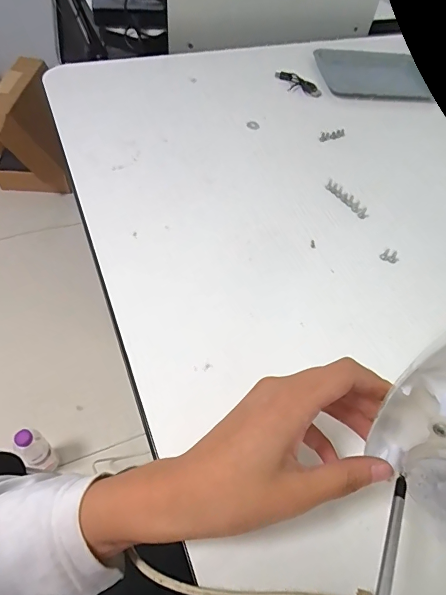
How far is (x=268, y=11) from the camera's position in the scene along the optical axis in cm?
63.7

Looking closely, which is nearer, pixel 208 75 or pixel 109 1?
pixel 208 75

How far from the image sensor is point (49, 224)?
1377 millimetres

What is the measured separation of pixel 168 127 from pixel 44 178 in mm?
1086

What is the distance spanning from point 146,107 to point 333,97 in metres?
0.262

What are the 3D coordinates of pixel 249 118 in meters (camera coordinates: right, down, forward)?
(0.032, -0.222, 0.481)

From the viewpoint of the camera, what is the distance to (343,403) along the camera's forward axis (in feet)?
0.775

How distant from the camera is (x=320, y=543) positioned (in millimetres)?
231

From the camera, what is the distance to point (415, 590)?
21.9 cm

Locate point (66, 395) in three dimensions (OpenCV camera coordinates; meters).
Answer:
(-0.701, 0.441, 1.736)

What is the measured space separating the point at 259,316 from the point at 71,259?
1291 millimetres

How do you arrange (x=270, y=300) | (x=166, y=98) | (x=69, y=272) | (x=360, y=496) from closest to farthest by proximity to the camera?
(x=360, y=496) → (x=270, y=300) → (x=166, y=98) → (x=69, y=272)

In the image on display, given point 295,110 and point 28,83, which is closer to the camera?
point 295,110

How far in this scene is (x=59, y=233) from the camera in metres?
1.388

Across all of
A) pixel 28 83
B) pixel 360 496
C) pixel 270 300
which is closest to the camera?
pixel 360 496

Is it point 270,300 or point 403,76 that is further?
point 403,76

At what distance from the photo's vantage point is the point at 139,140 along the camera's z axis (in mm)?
438

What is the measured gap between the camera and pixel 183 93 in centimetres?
50.7

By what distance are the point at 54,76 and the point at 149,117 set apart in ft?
0.502

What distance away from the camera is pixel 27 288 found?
1.460m

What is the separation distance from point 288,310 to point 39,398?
5.508 ft

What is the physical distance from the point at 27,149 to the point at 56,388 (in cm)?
99.7

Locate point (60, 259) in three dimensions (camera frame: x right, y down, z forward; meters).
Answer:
(-0.605, -0.142, 1.441)
